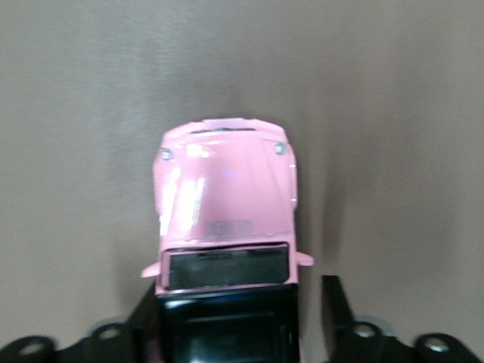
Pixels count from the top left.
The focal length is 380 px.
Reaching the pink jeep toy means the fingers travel 0.005 m left, 0.028 m up and 0.043 m back.
